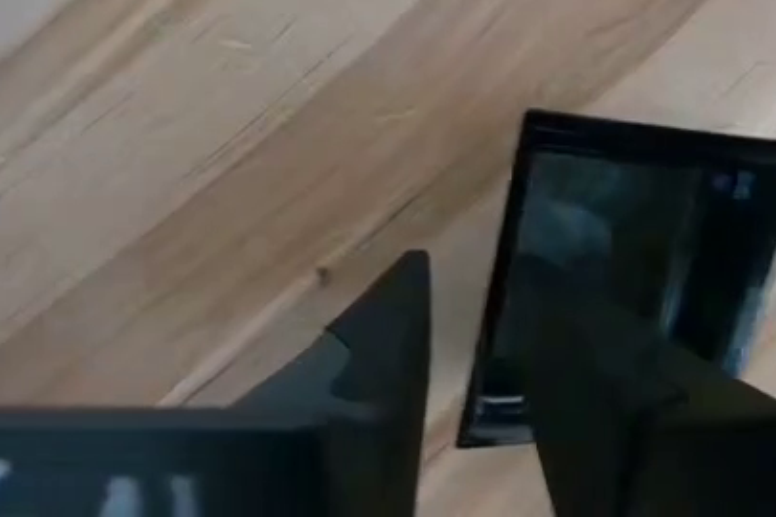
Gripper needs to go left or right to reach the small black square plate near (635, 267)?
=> right
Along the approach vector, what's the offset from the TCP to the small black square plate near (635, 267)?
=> about 0.7 cm
